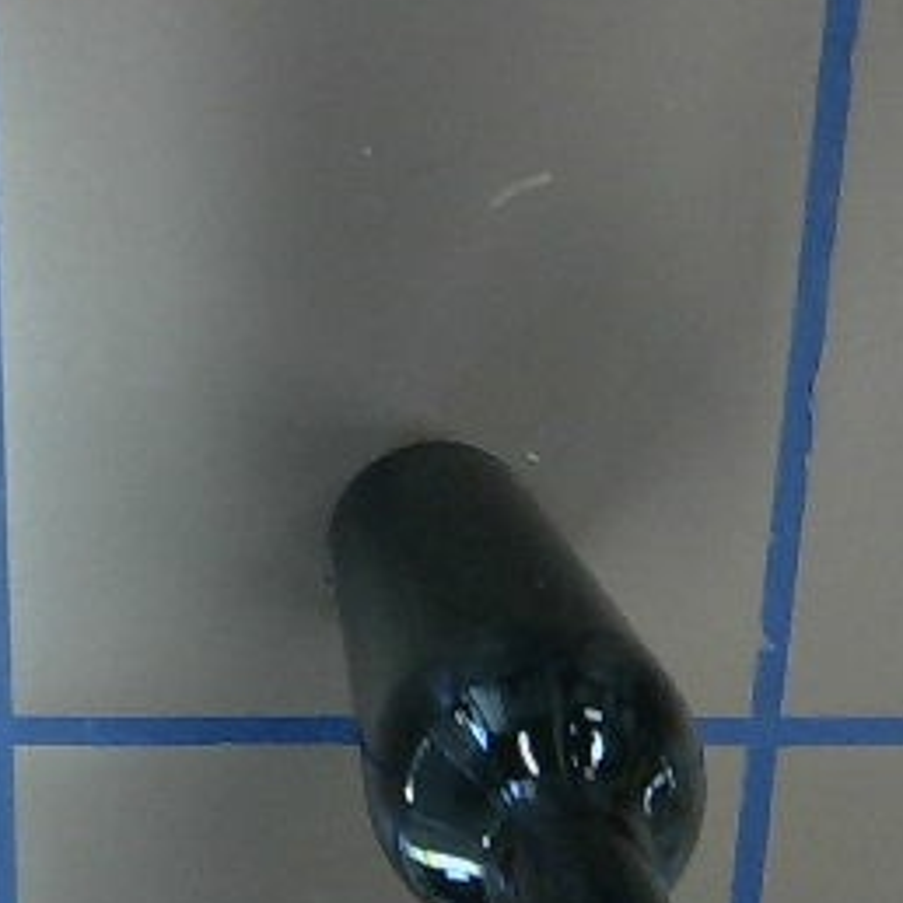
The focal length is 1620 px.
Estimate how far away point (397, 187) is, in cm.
46.2
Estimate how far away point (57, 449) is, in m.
0.48
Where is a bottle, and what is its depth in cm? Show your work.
Location: (526, 733)
Edges: (421, 898), (681, 708)
Size in the image = sqrt((681 - 421)**2 + (898 - 708)**2) = 322 px
Physical size ~ 6.8 cm
Depth = focal length * physical size / size in the image = 1620 * 6.8 / 322 = 34.2 cm
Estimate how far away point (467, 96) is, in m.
0.46
